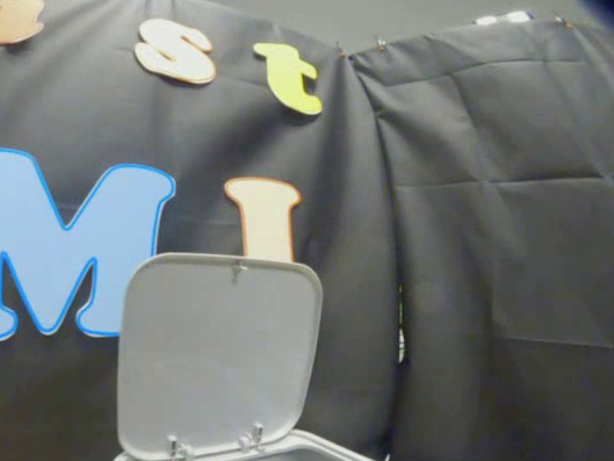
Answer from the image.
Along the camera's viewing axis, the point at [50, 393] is 0.384 m out.
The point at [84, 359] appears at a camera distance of 0.436 m.
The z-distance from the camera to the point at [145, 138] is 0.585 m.
